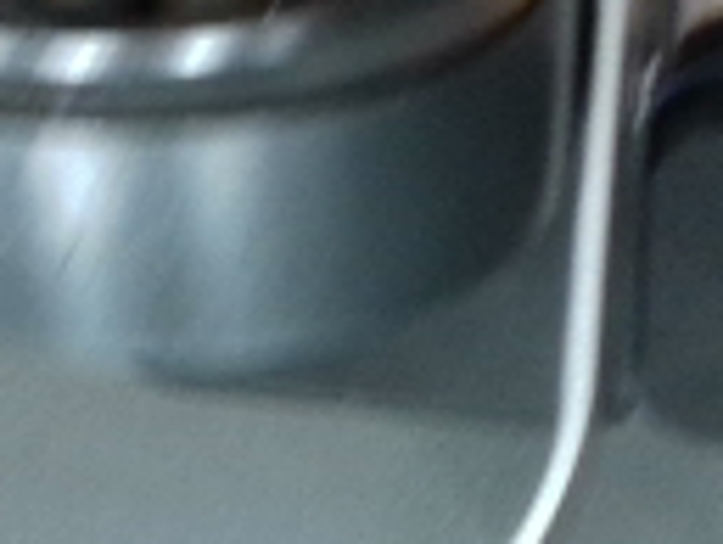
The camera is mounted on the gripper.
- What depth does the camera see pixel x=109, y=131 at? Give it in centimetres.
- 19.0 cm
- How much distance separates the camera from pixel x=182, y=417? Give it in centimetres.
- 52.1 cm
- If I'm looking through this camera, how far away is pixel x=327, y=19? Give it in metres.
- 0.198 m
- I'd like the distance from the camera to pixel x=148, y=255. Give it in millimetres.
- 199 mm
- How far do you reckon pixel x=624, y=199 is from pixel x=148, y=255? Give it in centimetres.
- 12.7 cm
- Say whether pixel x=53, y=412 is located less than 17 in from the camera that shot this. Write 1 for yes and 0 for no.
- 0
